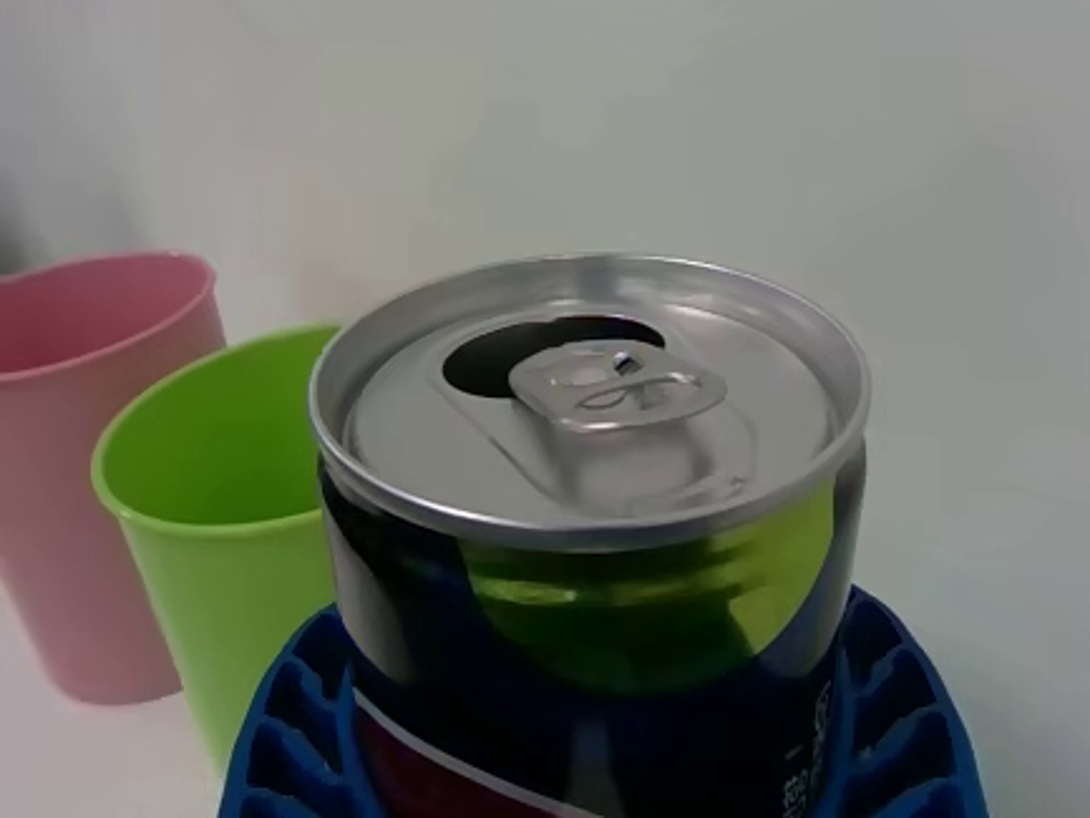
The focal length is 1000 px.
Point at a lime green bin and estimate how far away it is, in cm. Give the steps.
Pixel: (215, 489)
Opposite edges: (213, 356), (213, 756)
Size in the image = 756 − 356 = 400 px
Physical size ≈ 17.8 cm
Depth = focal length × physical size / size in the image = 1000 × 17.8 / 400 = 44.5 cm
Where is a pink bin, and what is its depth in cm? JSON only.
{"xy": [39, 484], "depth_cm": 49.9}
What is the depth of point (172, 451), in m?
0.452
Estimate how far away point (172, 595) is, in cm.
37.2
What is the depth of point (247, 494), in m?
0.491
